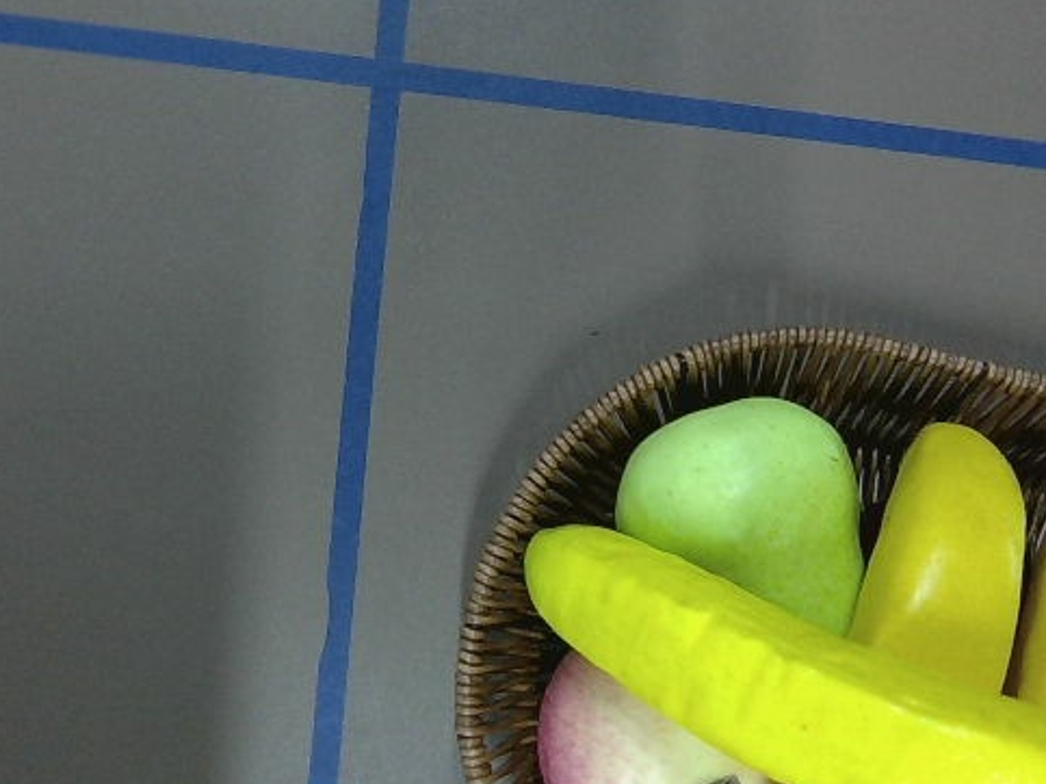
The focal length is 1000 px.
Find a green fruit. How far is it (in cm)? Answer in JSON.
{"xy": [743, 486], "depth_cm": 29.4}
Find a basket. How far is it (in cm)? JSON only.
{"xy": [878, 388], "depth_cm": 34.5}
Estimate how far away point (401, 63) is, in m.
0.353
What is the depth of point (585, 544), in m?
0.293
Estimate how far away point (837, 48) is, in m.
0.370
